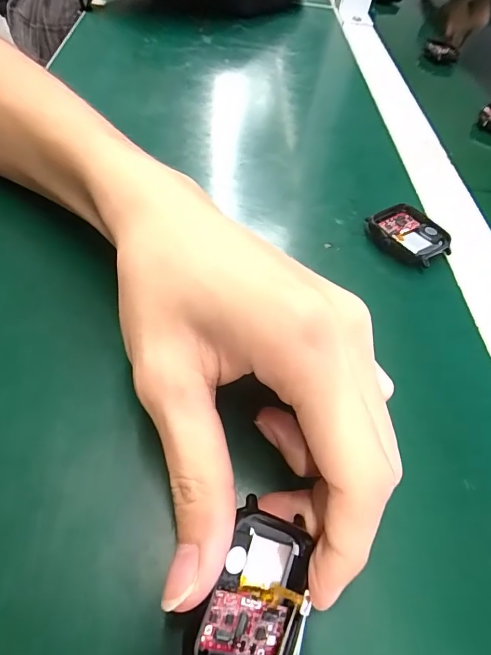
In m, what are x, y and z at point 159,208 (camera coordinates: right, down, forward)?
(-0.033, -0.046, 0.153)

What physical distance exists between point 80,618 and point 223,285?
0.117 m

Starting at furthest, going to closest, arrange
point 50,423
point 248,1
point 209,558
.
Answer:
point 248,1, point 50,423, point 209,558

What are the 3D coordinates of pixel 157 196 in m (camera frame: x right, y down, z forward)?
(-0.035, -0.052, 0.156)

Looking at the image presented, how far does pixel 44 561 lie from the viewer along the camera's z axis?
0.135 metres

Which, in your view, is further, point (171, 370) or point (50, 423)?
point (50, 423)

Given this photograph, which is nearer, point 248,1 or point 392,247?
point 392,247

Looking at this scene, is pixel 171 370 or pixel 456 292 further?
pixel 456 292

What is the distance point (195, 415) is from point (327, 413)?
4.1 cm

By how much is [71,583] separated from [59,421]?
2.35 inches

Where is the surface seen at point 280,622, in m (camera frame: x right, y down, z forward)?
(0.011, 0.092, 0.124)

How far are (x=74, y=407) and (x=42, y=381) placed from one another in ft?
0.068

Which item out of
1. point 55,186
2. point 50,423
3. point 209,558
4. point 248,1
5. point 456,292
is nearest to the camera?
point 209,558

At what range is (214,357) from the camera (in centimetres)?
12.8

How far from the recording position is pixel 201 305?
0.406ft

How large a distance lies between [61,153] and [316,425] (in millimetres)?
163

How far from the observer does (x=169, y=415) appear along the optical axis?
0.122 metres

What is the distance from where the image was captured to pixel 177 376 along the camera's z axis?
0.124 m

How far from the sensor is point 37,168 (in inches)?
7.73

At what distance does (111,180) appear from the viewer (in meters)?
0.162

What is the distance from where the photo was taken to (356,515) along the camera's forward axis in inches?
4.35

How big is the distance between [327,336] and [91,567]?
113 millimetres

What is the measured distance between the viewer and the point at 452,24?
1551mm
